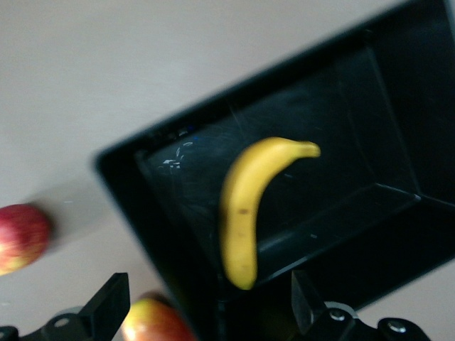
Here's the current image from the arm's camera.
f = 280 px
Should a helper move the banana left or right, as seen here, to put it in line with the gripper?
Left.
Is the gripper located right or left of the apple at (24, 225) in the camera view?
Right.
To reach the apple, which vertical direction in the picture must the banana travel?
Down.
Hey, if I nudge the gripper 6 centimetres forward, are the fingertips going to end up past the banana? Return a boolean.
False
Would the gripper fingertips undershoot the apple given a forward move of 14 centimetres? Return a boolean.
False
